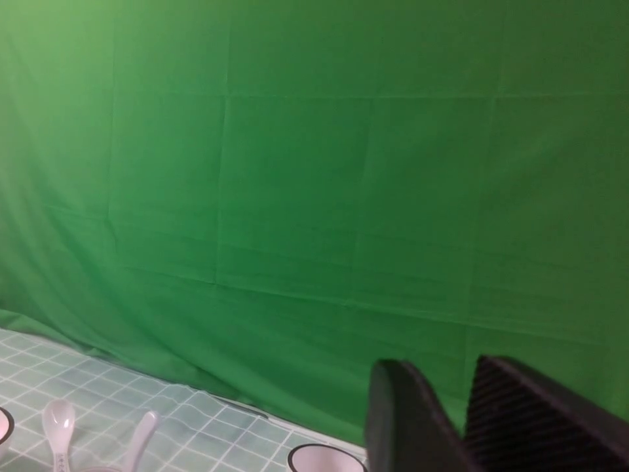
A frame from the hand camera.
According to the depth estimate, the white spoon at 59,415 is 71.8cm from the camera.
